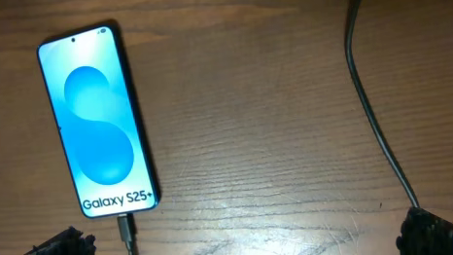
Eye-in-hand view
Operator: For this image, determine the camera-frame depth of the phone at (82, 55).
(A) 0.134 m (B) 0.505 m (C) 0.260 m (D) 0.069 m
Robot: C
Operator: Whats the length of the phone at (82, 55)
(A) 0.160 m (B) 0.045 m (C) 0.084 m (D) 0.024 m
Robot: A
